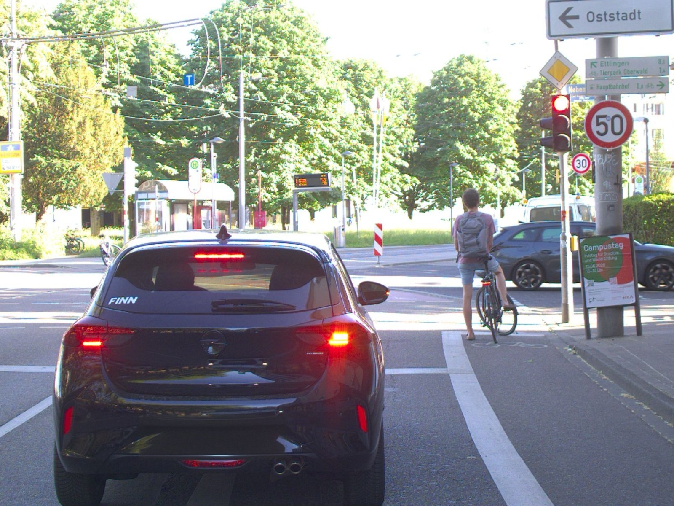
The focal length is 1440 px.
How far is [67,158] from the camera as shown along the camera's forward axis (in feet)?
205

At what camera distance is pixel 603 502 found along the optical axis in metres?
7.92

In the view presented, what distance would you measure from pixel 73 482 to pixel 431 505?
1.93 m

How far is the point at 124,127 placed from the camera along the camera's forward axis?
63426mm

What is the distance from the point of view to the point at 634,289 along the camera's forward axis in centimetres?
3013

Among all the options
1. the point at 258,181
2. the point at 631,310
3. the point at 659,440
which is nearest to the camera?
the point at 659,440

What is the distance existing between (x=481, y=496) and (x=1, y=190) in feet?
181

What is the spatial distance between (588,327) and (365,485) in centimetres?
1342

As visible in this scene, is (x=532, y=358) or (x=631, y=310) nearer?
(x=532, y=358)

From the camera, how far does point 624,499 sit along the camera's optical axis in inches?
315

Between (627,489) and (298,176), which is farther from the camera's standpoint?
(298,176)

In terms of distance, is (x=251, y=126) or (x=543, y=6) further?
(x=251, y=126)

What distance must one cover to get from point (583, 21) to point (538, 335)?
392cm

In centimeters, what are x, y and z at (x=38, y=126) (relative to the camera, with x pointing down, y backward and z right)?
(-548, -6263, -1300)

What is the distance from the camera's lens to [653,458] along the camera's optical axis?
9.26 metres

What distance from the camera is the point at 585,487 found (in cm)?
824

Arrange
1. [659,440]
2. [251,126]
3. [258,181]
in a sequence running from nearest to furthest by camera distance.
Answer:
[659,440] < [258,181] < [251,126]

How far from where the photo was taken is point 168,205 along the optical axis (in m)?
59.0

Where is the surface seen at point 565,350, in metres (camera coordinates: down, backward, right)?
(1.16, -17.36, 2.74)

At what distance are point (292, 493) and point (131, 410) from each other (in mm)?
1110

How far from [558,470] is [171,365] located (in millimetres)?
2918

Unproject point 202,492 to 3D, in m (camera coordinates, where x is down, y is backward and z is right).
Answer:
(1.27, -7.73, -0.72)

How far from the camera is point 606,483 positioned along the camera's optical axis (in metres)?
8.40
